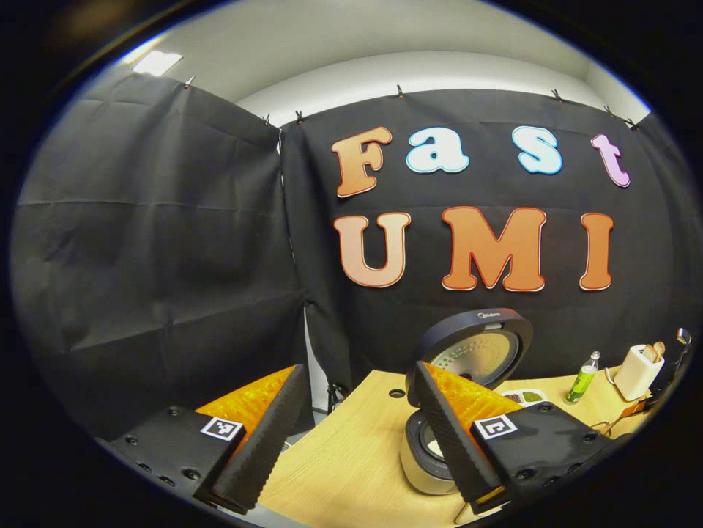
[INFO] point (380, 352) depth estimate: 95.7 cm
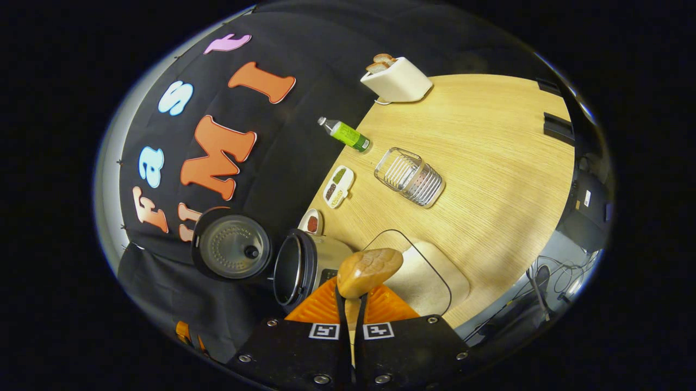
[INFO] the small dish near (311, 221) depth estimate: 76.0 cm
